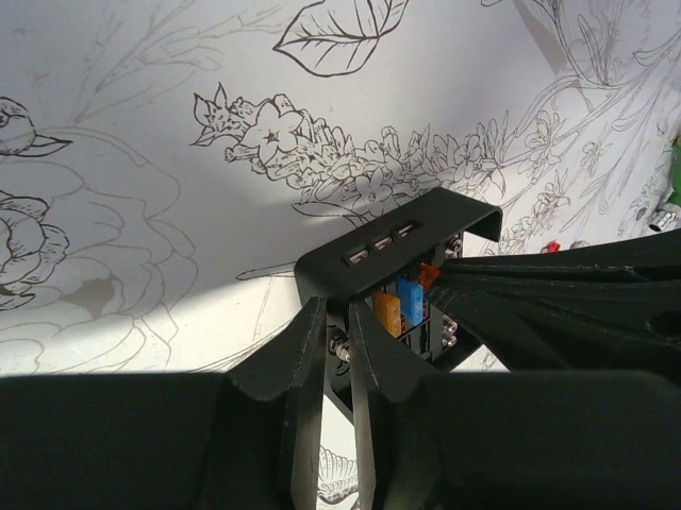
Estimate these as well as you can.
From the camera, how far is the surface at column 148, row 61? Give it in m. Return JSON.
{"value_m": 0.105}

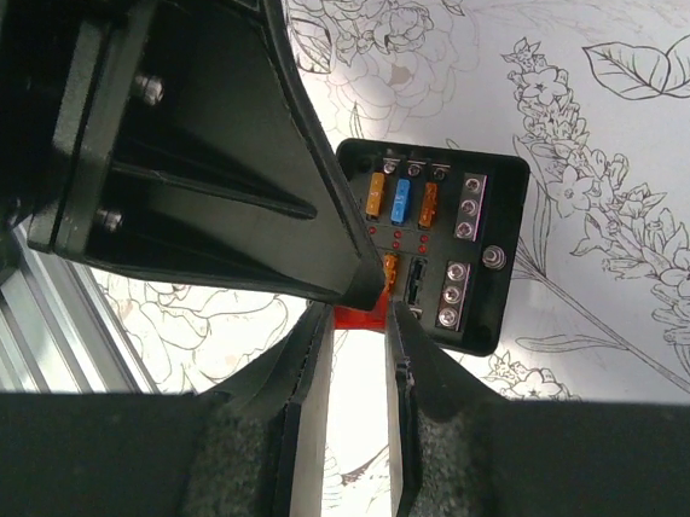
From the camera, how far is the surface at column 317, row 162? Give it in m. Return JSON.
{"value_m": 0.118}

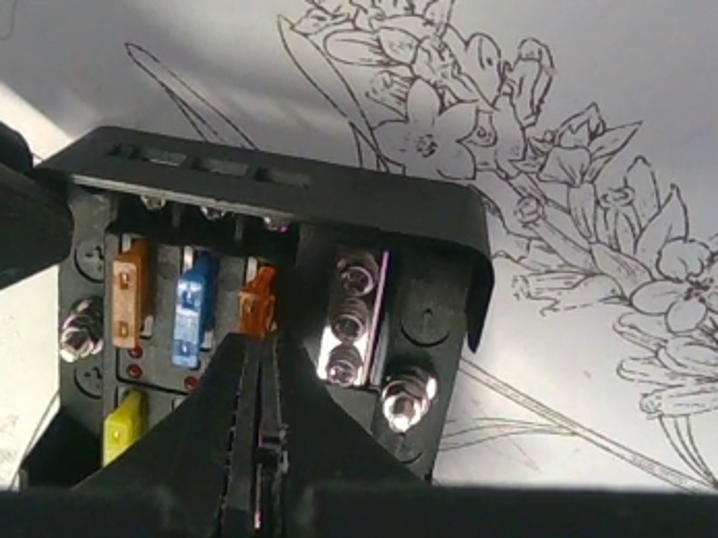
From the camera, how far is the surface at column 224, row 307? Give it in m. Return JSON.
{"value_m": 0.158}

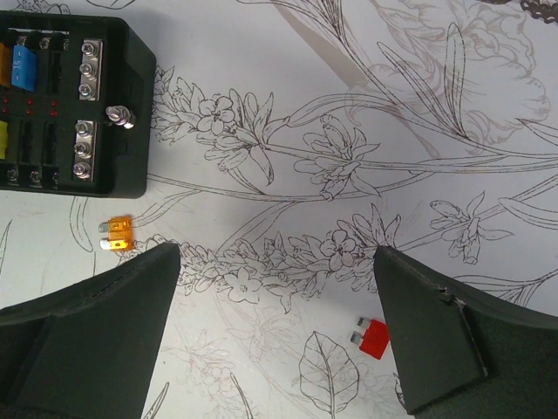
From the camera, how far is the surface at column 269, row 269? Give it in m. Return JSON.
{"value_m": 0.190}

